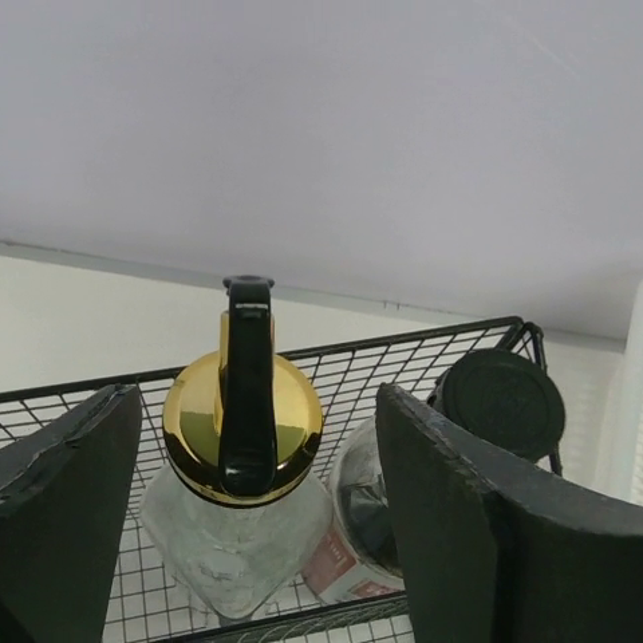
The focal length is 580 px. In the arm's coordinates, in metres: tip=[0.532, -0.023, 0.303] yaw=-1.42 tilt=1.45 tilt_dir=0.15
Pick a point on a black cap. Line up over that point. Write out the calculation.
Black cap: pixel (497, 395)
Where the gripper would land: (235, 587)
Offset right in the picture: about 0.062 m
Offset up in the picture: about 0.001 m
Picture right, in the arm's axes = (cos(yaw), sin(yaw)) = (cos(-1.42), sin(-1.42)) = (0.150, -0.989)
Picture up, in the arm's axes = (-sin(yaw), cos(yaw)) = (0.989, 0.150)
Move = offset right * picture right + offset up * picture up = 0.062 * (0.150, -0.989) + 0.001 * (0.989, 0.150) = (0.010, -0.061) m
New position = tip + move = (0.532, -0.023) + (0.010, -0.061) = (0.542, -0.084) m
Length of the move = sqrt(0.010^2 + (-0.061)^2) = 0.062 m
Already lined up (within 0.02 m)? 0.062 >= 0.02, so no
